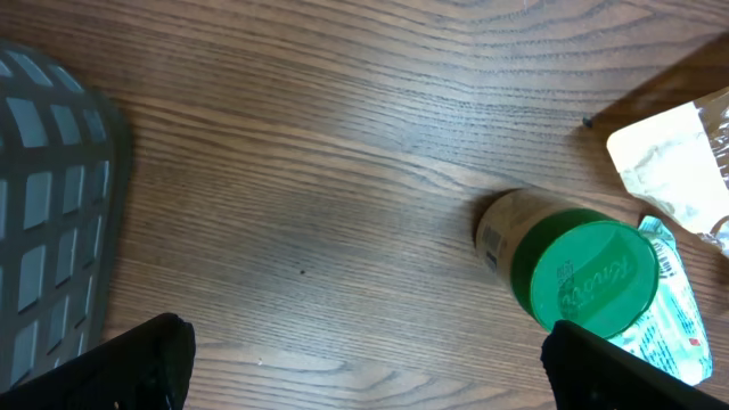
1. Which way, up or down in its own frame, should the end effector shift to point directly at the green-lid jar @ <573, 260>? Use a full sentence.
In gripper coordinates, pointing straight at the green-lid jar @ <573, 260> requires the gripper to move down.
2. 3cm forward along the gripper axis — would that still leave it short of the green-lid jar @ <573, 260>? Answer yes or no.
yes
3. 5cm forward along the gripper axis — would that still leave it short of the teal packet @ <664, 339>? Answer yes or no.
yes
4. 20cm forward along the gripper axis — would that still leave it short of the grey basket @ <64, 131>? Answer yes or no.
no
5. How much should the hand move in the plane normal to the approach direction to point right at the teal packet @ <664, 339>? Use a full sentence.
The sideways and vertical offset from the gripper's axis to the teal packet @ <664, 339> is 0.205m right and 0.121m down.
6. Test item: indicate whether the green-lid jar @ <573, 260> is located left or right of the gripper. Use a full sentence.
To grasp the green-lid jar @ <573, 260>, the jaws have to slide right.
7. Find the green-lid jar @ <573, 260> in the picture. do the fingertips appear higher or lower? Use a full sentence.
In the picture, the fingertips appear lower than the green-lid jar @ <573, 260>.
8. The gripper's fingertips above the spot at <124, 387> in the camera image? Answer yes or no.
Yes.
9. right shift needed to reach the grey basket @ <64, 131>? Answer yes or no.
no
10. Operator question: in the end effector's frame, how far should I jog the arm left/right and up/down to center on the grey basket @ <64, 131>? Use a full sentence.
The in-plane displacement from the gripper axis to the grey basket @ <64, 131> amounts to 0.130m left and 0.031m up.
